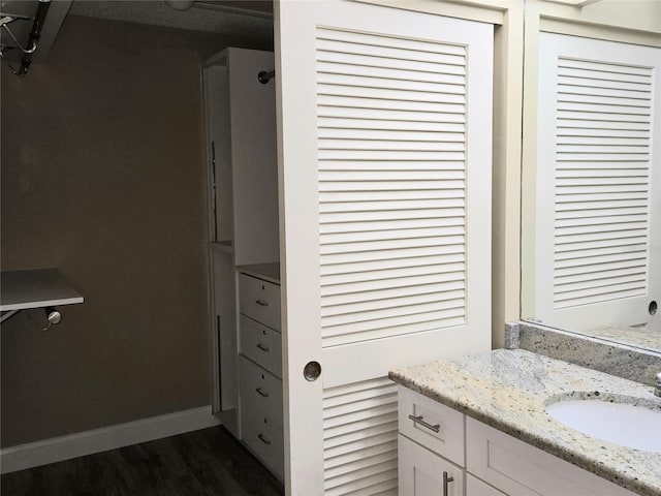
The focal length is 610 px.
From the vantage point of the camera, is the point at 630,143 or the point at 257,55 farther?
the point at 257,55

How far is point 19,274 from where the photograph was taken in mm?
2846

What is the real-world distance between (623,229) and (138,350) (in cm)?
249

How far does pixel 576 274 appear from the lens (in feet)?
6.18

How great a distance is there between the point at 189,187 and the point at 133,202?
310 millimetres

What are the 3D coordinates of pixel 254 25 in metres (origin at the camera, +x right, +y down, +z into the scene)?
(-0.41, -1.21, 3.29)

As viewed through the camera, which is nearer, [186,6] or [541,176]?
[541,176]

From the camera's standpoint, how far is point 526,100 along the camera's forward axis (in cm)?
193

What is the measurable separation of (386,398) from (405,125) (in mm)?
810

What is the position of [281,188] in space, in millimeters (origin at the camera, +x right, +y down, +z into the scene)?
(-130, -157, 1607)

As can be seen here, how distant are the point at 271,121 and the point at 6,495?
2174 millimetres

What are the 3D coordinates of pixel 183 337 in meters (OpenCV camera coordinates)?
(-0.82, 0.50, 3.38)

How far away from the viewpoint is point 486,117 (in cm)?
190

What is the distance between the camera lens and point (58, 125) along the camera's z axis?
3.01m

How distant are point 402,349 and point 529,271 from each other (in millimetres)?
508

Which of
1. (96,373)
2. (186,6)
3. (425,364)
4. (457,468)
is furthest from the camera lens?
(96,373)

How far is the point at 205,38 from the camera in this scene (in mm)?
3373

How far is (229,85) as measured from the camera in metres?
3.05

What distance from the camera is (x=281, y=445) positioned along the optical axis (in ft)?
8.84

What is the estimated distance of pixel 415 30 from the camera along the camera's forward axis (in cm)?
176

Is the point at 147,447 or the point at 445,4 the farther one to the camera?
the point at 147,447

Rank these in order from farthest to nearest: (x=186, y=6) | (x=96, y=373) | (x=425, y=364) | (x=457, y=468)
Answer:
(x=96, y=373), (x=186, y=6), (x=425, y=364), (x=457, y=468)

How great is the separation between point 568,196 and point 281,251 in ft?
3.00
